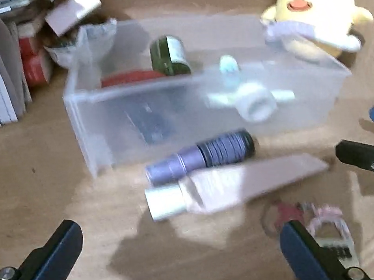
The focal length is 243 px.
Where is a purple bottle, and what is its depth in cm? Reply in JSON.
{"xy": [201, 155], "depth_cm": 18.0}
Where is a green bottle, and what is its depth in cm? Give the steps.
Location: (170, 55)
Edge pixels: (151, 59), (185, 53)
Apparent size = sqrt((185 - 151)^2 + (59 - 53)^2) = 35 px
True size: about 3.7 cm
Distance = focal length * true size / apparent size = 243 * 3.7 / 35 = 25.7 cm
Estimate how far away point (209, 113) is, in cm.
18.4
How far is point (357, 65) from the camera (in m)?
0.347
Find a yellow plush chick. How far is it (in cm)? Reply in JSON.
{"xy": [316, 14], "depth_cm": 28.2}
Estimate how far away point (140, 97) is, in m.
0.152
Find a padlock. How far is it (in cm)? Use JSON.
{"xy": [339, 250], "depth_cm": 14.4}
